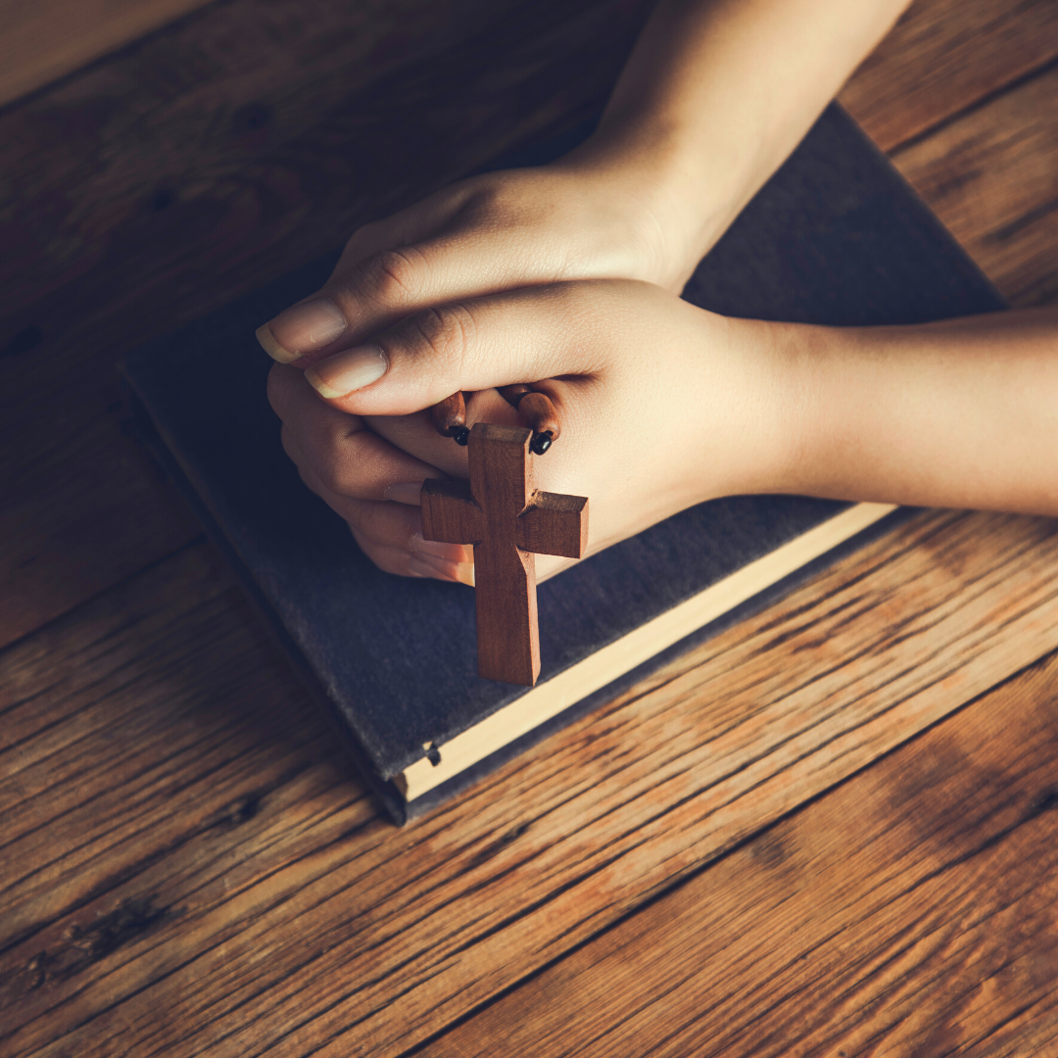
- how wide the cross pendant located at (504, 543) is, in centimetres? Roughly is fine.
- 3 centimetres.
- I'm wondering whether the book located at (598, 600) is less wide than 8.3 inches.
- Yes.
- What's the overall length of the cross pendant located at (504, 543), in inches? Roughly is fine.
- 2 inches.
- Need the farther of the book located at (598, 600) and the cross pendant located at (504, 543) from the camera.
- The book.
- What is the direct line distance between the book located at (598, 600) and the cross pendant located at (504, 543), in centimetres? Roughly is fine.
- 7 centimetres.
